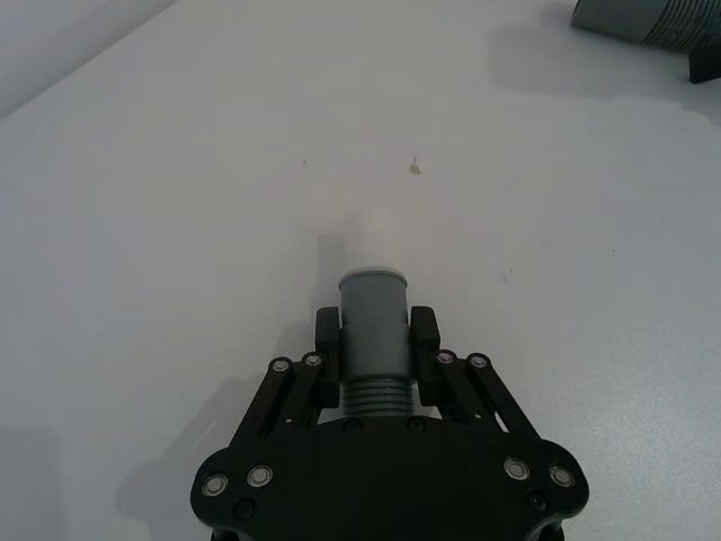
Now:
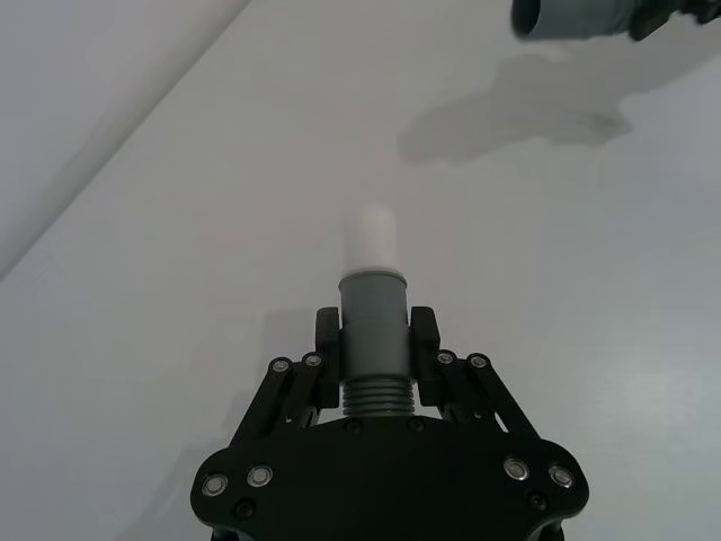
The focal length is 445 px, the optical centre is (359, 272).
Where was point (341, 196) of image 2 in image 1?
[431, 132]
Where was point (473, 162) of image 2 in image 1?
[600, 134]
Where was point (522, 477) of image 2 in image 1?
on the gripper
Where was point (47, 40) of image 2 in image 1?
out of view
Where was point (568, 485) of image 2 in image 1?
on the gripper
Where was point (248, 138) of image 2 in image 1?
[331, 32]
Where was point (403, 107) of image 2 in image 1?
[526, 47]
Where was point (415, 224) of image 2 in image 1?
[515, 190]
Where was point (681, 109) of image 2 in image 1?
out of view
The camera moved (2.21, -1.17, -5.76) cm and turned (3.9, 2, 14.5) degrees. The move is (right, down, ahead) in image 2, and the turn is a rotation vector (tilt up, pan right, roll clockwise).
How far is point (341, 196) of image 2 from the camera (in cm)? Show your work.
Same point in image 1: (431, 132)
Lens distortion: small
Without the rotation = (431, 132) rotated by (-3.9, -2, -14.5) degrees = (381, 154)
Shift in y = 154 - 196 = -42 px
Pixels from centre = 154 - 272 = -118 px
Depth = (focal length · move down - pixels from centre · move ahead) / shift = (445 · (-1.17) - (-118) · (-5.76)) / (-42) = (-520.65 - 679.68) / (-42) = -1200.33 / (-42) = 28.6 cm
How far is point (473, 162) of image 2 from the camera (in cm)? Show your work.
Same point in image 1: (600, 134)
Lens distortion: small
Without the rotation = (600, 134) rotated by (-3.9, -2, -14.5) degrees = (539, 117)
Shift in x = 539 - 473 = 66 px
Pixels from centre = 539 - 359 = 180 px
Depth = (focal length · move right - pixels from centre · move ahead) / shift = (445 · 2.21 - 180 · (-5.76)) / 66 = (983.45 - (-1036.8)) / 66 = 2020.25 / 66 = 30.6 cm
